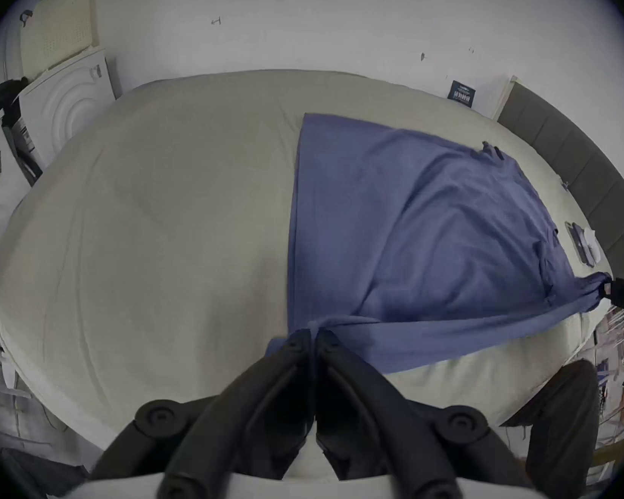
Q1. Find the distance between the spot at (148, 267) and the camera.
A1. 19cm

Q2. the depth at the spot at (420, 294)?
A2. 19cm

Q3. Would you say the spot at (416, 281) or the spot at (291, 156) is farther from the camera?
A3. the spot at (291, 156)

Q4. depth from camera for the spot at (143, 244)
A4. 20cm

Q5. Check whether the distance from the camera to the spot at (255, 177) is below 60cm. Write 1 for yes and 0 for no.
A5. 1

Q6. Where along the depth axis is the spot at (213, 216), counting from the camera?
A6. 22cm

